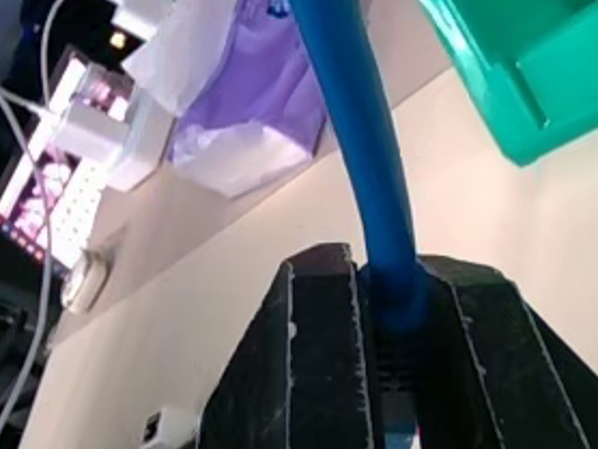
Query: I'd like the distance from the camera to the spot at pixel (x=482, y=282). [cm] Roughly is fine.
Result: 9 cm.
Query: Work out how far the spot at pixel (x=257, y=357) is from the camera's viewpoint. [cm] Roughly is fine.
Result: 8 cm.
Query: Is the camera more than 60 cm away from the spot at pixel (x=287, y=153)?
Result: No.
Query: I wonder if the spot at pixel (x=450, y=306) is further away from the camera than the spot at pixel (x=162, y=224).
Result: No.
